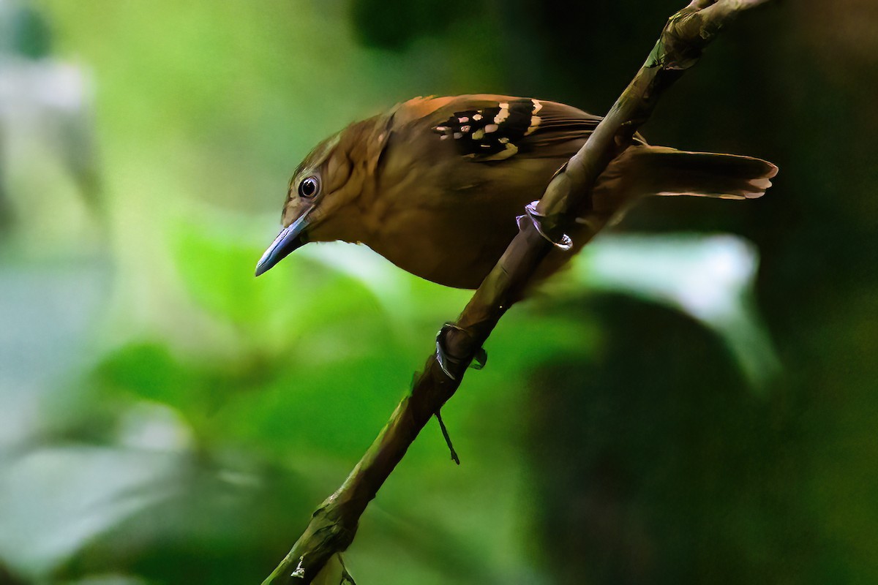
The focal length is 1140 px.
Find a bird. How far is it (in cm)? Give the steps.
Pixel: (477, 181)
Opposite edges: (287, 199), (772, 164)
Size in the image = √((772 − 287)² + (199 − 164)²) = 486 px
Real size ≈ 12.5 cm
Distance from the camera = focal length × real size ÷ size in the image = 1140 × 12.5 ÷ 486 = 29.3 cm
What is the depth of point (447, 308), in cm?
30.2
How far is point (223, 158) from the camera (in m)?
0.313
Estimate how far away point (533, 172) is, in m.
0.288
